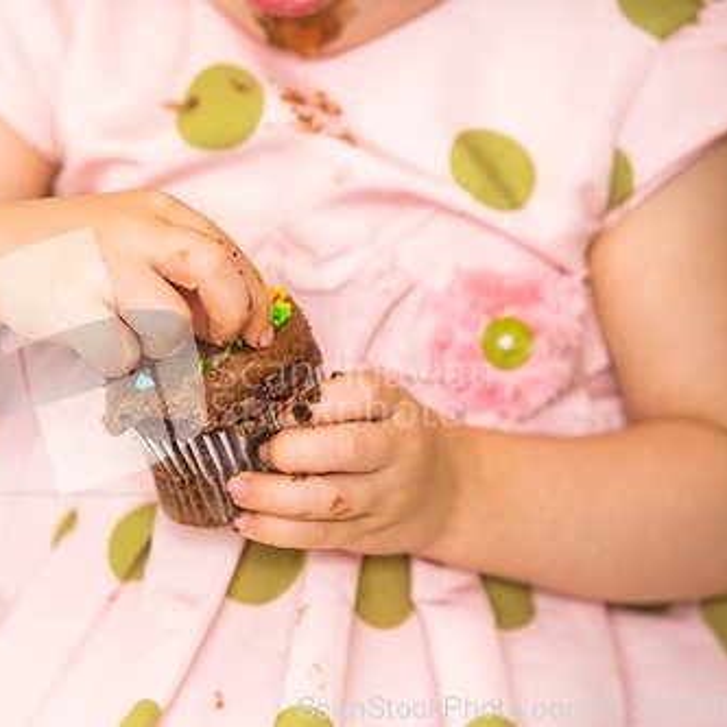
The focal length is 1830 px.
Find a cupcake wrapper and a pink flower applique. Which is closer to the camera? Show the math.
Cupcake wrapper: at (206, 470), depth ≈ 51.5 cm
Pink flower applique: at (509, 339), depth ≈ 59.1 cm
Compare the depths: 51.5 < 59.1
Closer to the camera: cupcake wrapper
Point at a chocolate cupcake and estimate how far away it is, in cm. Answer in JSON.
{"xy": [215, 411], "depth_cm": 49.4}
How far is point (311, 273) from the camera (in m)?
0.583
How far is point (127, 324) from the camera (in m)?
0.481
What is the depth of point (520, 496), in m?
0.582
